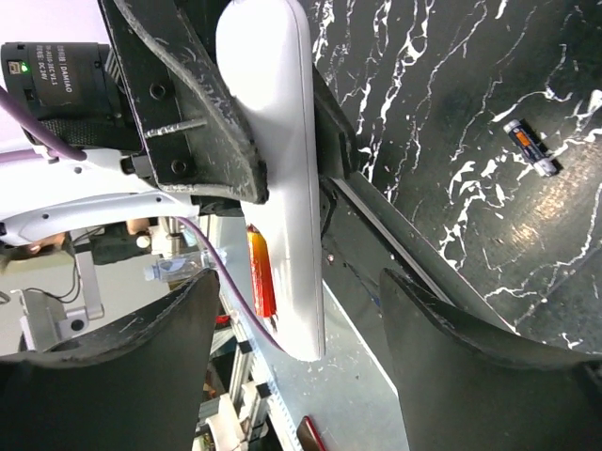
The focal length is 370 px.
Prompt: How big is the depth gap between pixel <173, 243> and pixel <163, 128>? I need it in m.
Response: Roughly 1.308 m.

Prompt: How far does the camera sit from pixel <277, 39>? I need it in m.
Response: Its depth is about 0.091 m.

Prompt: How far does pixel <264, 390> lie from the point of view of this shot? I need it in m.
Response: Depth: 0.767 m.

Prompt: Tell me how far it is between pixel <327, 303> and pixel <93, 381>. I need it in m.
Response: Just about 0.454 m.

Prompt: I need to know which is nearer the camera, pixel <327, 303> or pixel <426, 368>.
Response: Pixel <426, 368>, it seems.

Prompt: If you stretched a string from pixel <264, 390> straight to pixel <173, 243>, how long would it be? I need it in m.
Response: My estimate is 0.856 m.

